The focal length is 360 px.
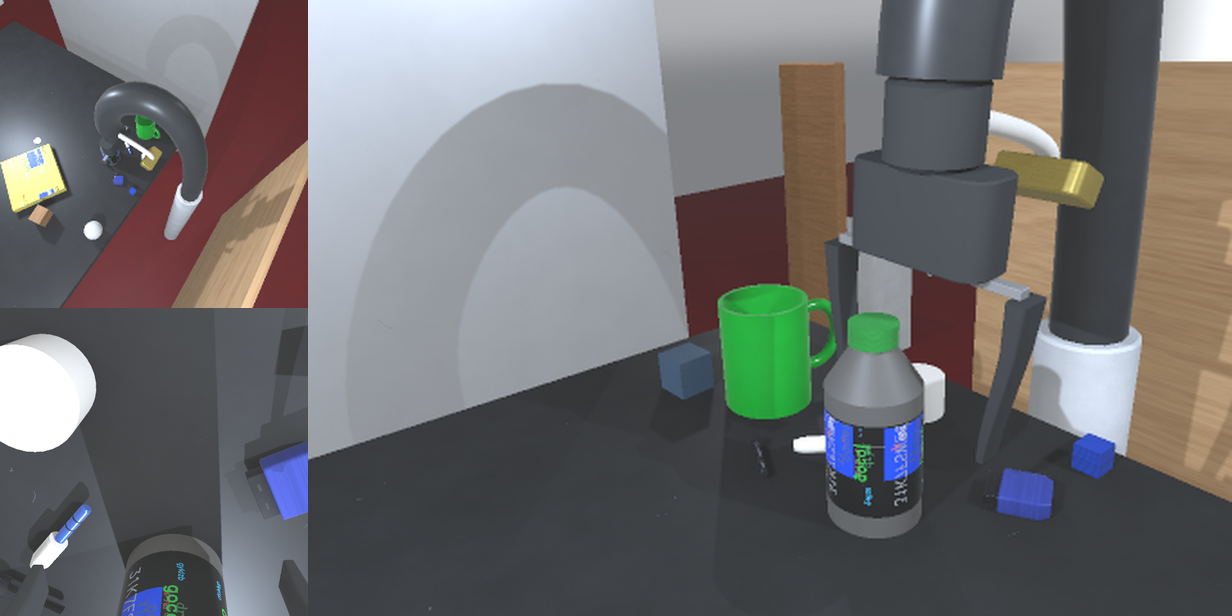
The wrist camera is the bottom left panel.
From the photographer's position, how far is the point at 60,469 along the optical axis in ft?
0.66

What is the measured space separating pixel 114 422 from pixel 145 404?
1.9 cm

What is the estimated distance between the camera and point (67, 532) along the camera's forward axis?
20.8cm

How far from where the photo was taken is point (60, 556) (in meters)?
0.23

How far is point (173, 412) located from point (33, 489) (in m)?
0.09

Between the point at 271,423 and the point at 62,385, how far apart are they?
0.10 meters

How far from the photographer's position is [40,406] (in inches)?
5.99

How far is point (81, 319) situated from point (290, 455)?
0.12m

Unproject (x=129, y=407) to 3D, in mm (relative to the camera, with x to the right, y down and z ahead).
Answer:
(-12, -27, 181)

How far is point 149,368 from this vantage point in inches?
6.75

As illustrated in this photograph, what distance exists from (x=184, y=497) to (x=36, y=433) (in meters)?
0.09

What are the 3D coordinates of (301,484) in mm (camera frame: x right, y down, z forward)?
(74, 11, 178)

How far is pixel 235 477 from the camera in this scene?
0.635ft

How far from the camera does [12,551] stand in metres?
0.23

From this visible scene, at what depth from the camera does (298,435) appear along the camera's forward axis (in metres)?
0.18

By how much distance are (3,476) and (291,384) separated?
6.25 inches

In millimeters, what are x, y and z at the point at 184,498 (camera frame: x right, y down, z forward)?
(17, 21, 202)

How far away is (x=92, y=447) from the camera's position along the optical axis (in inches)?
7.58
